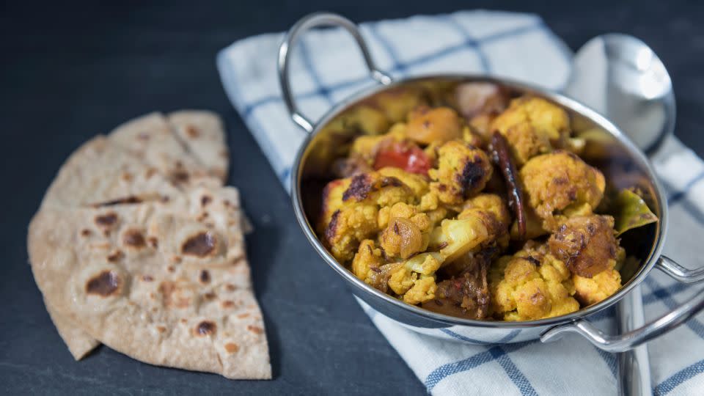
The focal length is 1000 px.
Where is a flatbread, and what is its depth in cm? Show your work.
Location: (155, 279)
Edge pixels: (30, 229), (263, 325)
Size in the image = √((263 − 30)² + (325 − 229)²) = 252 px
Physical size ≈ 11.9 cm
Depth = focal length × physical size / size in the image = 1000 × 11.9 / 252 = 47.2 cm
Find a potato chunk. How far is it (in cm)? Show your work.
Location: (585, 244)
Edge pixels: (550, 246), (617, 242)
Size in the image = √((617 − 550)² + (246 − 242)²) = 67 px
Physical size ≈ 2.9 cm
Depth = focal length × physical size / size in the image = 1000 × 2.9 / 67 = 43.3 cm
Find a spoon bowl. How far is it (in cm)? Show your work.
Location: (626, 87)
Edge pixels: (587, 43), (667, 134)
Size in the image = √((667 − 587)² + (134 − 43)²) = 121 px
Physical size ≈ 6.6 cm
Depth = focal length × physical size / size in the image = 1000 × 6.6 / 121 = 54.5 cm
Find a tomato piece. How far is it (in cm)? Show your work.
Location: (402, 158)
Edge pixels: (376, 154), (430, 161)
Size in the image = √((430 − 376)² + (161 − 154)²) = 54 px
Physical size ≈ 2.5 cm
Depth = focal length × physical size / size in the image = 1000 × 2.5 / 54 = 46.3 cm
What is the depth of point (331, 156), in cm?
48.7
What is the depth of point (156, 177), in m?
0.52
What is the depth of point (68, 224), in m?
0.49
